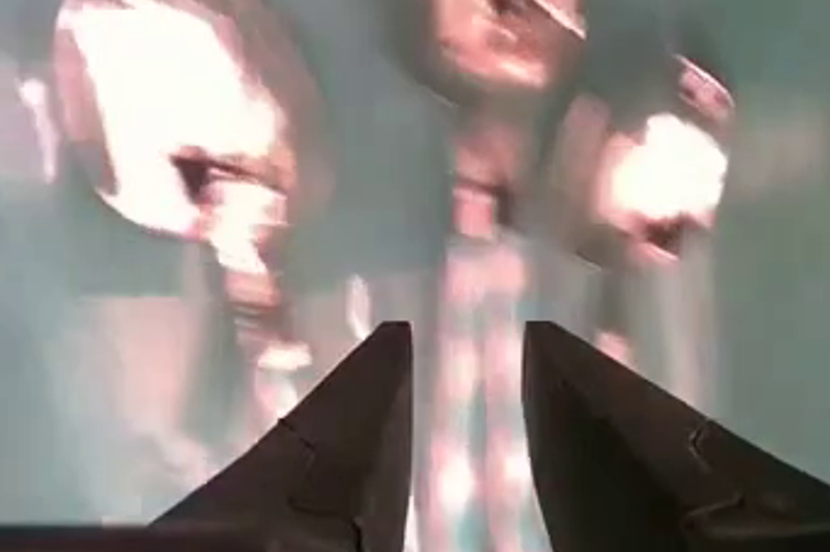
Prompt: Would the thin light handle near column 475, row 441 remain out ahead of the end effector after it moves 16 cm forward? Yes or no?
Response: no

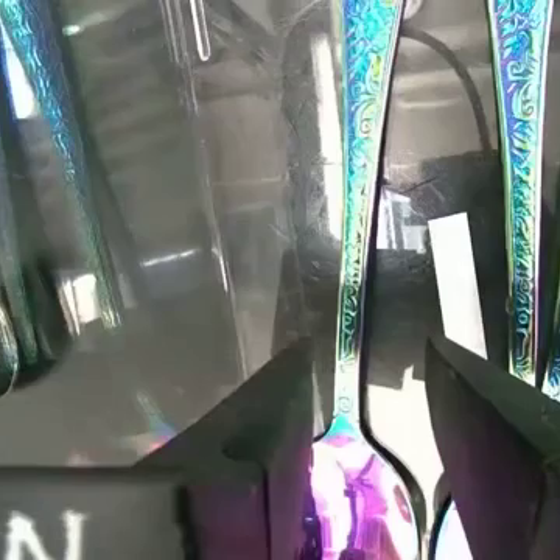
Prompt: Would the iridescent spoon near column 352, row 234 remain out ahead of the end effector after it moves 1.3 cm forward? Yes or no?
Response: yes

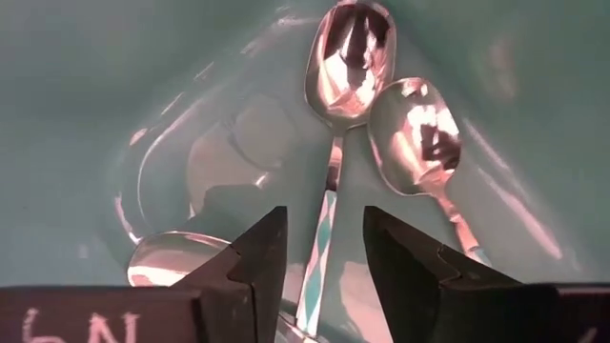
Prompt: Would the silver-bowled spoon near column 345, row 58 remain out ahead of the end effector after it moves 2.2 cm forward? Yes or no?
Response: yes

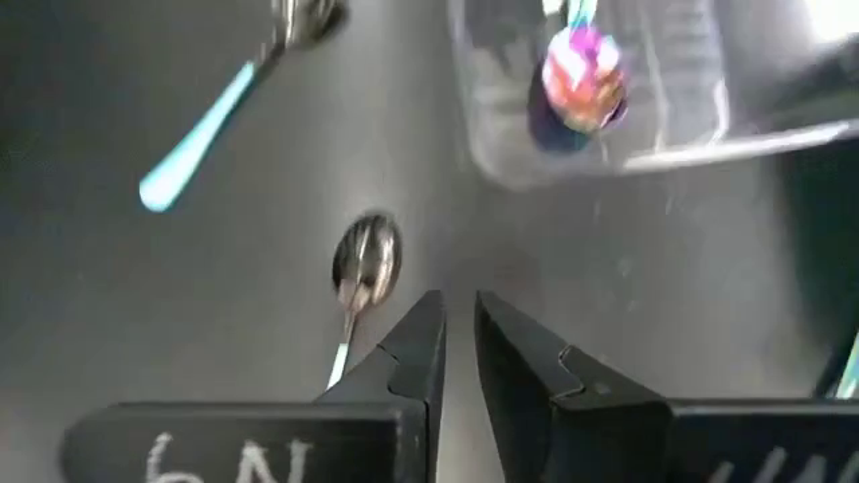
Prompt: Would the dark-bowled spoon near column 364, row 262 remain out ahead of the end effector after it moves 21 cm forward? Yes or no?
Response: no

